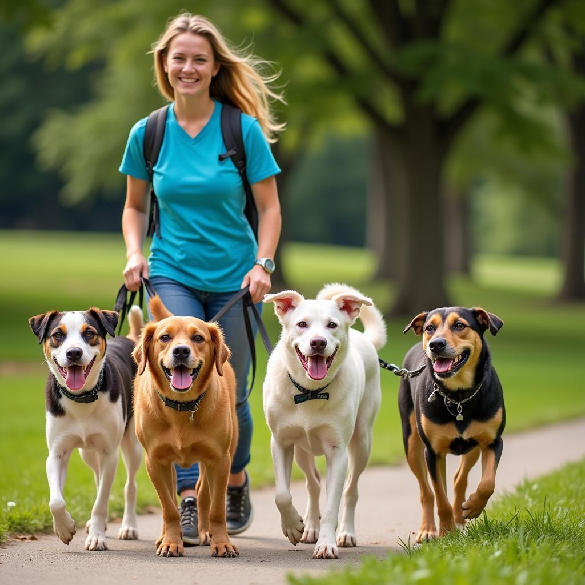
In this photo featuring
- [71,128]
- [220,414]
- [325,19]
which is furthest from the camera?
[71,128]

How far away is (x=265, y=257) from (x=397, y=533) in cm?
216

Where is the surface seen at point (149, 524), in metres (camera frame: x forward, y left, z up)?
(14.30, 1.04, -1.69)

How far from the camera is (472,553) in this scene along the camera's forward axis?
8.93m

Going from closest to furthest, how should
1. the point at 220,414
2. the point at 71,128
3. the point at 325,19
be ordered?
the point at 220,414 → the point at 325,19 → the point at 71,128

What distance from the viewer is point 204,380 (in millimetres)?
11055

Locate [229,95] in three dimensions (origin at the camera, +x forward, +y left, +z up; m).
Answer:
(13.31, 0.42, 1.33)

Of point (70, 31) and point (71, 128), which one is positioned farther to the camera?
point (71, 128)

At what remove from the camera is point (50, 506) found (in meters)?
10.8

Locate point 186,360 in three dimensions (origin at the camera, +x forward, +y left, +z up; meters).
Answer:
(10.62, 0.57, -0.36)

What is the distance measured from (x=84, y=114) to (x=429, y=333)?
5845 centimetres

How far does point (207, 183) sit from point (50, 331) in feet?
5.63

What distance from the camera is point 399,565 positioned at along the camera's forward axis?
27.3 feet

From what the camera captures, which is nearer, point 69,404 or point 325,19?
point 69,404

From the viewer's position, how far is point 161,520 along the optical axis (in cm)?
1487

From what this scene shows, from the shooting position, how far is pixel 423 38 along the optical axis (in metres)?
46.1

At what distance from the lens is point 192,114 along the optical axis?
42.2ft

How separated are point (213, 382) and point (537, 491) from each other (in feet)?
14.5

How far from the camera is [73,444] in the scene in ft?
37.7

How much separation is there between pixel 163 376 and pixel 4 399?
1825 centimetres

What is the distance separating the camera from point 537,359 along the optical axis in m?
41.8

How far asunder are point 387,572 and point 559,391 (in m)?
25.1

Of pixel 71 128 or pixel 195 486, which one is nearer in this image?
pixel 195 486
